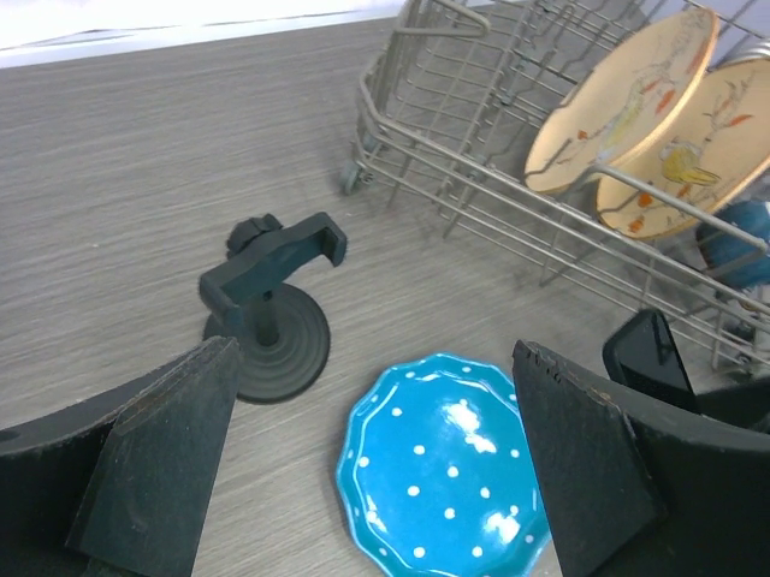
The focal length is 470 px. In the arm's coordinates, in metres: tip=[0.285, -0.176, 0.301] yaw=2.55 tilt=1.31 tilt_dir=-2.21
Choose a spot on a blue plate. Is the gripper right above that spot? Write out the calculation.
Blue plate: pixel (437, 483)
Going straight down, the gripper lands at: (317, 447)
Offset right in the image ~ 0.103 m
Offset up in the image ~ -0.030 m
Image right, in the arm's axes = (cos(yaw), sin(yaw)) = (cos(2.55), sin(2.55)) = (-0.830, 0.558)
Image up, in the arm's axes = (-sin(yaw), cos(yaw)) = (-0.558, -0.830)
Move = offset right * image right + offset up * image up = 0.103 * (-0.830, 0.558) + (-0.030) * (-0.558, -0.830) = (-0.069, 0.082) m
Goal = tip + move = (0.285, -0.176) + (-0.069, 0.082) = (0.216, -0.094) m
Length of the move = sqrt((-0.069)**2 + 0.082**2) = 0.107 m
Lined up (within 0.02 m)? 0.107 >= 0.02, so no
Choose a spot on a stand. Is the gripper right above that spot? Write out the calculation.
Stand: pixel (284, 349)
Going straight down, the gripper lands at: (317, 447)
Offset right in the image ~ -0.034 m
Offset up in the image ~ 0.079 m
Image right, in the arm's axes = (cos(yaw), sin(yaw)) = (cos(2.55), sin(2.55)) = (-0.830, 0.558)
Image up, in the arm's axes = (-sin(yaw), cos(yaw)) = (-0.558, -0.830)
Move = offset right * image right + offset up * image up = -0.034 * (-0.830, 0.558) + 0.079 * (-0.558, -0.830) = (-0.016, -0.085) m
Goal = tip + move = (0.285, -0.176) + (-0.016, -0.085) = (0.269, -0.261) m
Length of the move = sqrt((-0.016)**2 + (-0.085)**2) = 0.086 m
Lined up (within 0.02 m)? 0.086 >= 0.02, so no
